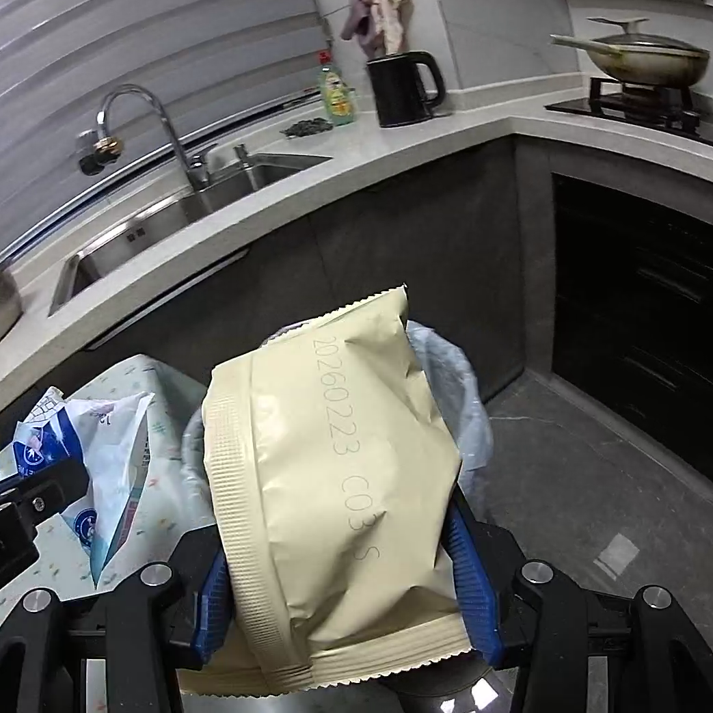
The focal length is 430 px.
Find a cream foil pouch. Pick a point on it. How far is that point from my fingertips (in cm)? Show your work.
Where the fingertips would meet: pixel (351, 505), depth ≈ 12.9 cm
Cream foil pouch: pixel (331, 457), depth ≈ 9.5 cm
Ahead = object depth - fingertip depth = 9.5 - 12.9 = -3.4 cm
Right of the fingertips ≈ -0.5 cm
Down from the fingertips ≈ -2.1 cm
Total distance = sqrt(ahead^2 + right^2 + down^2) = sqrt((-3.4)^2 + (-0.5)^2 + (-2.1)^2) = 4.0 cm
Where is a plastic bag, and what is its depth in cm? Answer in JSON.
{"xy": [103, 435], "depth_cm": 16.5}
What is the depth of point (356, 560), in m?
0.09
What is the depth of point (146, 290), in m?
0.54
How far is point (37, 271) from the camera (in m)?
0.85
